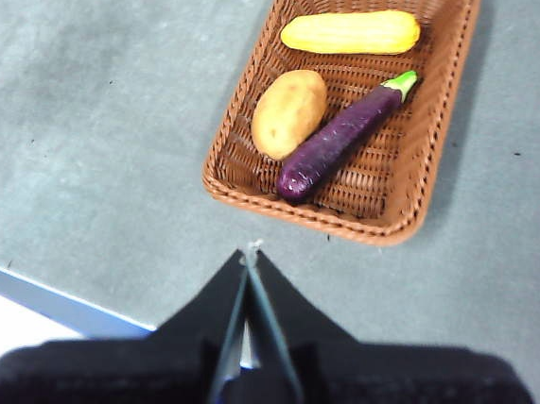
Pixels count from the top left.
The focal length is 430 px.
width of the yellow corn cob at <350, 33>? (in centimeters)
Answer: 4 centimeters
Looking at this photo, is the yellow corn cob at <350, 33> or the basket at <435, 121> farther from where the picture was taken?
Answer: The yellow corn cob
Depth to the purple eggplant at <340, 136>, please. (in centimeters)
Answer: 38 centimeters
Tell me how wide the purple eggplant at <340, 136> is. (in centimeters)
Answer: 3 centimeters
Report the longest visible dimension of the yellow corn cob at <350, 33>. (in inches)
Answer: 5 inches
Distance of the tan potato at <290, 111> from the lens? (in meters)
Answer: 0.38 meters
